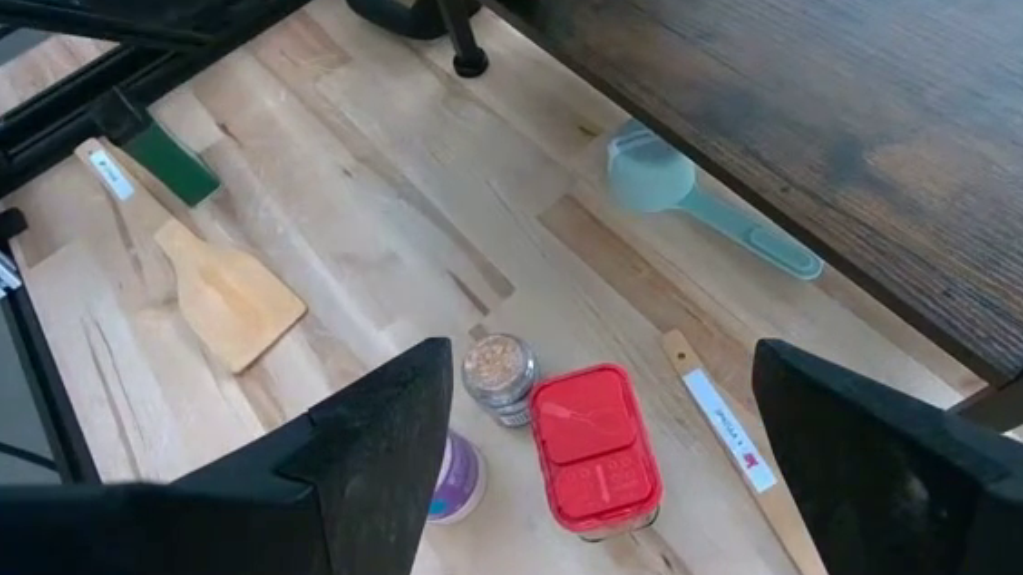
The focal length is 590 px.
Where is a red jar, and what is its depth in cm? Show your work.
Position in the image: (599, 467)
Edge pixels: (571, 374), (616, 533)
Size in pixels = √((616 - 571)² + (533 - 374)²) = 165 px
Physical size ≈ 6.9 cm
Distance from the camera = focal length · physical size / size in pixels = 590 · 6.9 / 165 = 24.7 cm
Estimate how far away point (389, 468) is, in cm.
7.5
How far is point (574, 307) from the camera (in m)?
0.376
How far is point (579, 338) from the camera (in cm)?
36.5
